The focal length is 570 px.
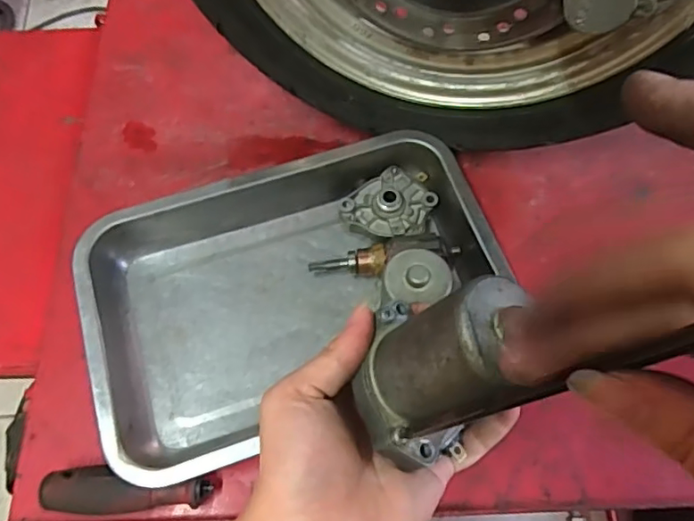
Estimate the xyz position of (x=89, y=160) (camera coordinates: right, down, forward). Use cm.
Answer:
(-23.5, -9.2, 52.2)

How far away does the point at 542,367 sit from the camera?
0.180 meters

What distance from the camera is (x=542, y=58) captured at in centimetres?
43.1

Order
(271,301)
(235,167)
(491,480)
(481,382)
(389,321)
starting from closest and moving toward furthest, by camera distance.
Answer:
(481,382) → (389,321) → (491,480) → (271,301) → (235,167)

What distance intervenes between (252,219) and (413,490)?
295 mm

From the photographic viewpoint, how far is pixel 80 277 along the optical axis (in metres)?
0.425

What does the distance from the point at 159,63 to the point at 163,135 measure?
0.300 ft

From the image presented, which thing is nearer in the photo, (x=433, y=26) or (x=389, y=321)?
(x=389, y=321)

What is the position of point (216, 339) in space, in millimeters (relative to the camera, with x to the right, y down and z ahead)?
(-103, 62, 451)

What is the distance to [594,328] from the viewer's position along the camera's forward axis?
17.4 centimetres

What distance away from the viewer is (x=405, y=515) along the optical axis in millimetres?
256

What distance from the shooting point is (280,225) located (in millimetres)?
491

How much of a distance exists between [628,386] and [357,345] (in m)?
0.134

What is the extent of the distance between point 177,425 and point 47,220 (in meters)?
0.220

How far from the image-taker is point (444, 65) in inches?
17.79

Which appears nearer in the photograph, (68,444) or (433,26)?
(433,26)

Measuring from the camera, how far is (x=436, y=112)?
0.474 meters

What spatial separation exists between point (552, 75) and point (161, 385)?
0.376m

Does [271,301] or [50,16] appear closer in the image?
[271,301]

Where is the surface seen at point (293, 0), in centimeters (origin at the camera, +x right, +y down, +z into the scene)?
(-4.0, -19.1, 41.9)

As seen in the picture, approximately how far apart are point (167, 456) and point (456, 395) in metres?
0.260

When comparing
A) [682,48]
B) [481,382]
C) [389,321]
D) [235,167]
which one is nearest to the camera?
[481,382]

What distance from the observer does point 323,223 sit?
1.618 ft
